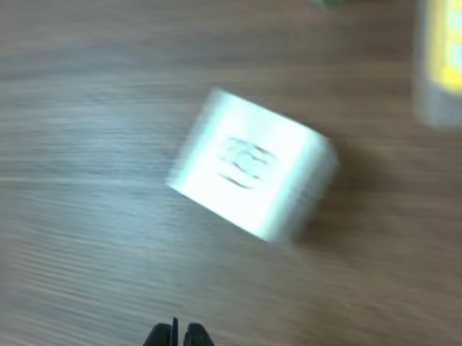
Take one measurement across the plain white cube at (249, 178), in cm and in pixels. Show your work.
Physical size ≈ 3.0 cm
Edge pixels: (229, 220), (281, 116)
Size in pixels = √((281 − 229)² + (220 − 116)²) = 116 px
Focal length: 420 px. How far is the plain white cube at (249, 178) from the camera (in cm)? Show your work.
Distance = focal length × physical size ÷ size in pixels = 420 × 3.0 ÷ 116 = 10.9 cm
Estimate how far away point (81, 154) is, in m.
0.172
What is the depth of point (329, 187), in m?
0.129
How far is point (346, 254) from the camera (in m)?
0.125
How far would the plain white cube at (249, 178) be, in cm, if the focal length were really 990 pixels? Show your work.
Distance = focal length × physical size ÷ size in pixels = 990 × 3.0 ÷ 116 = 25.6 cm
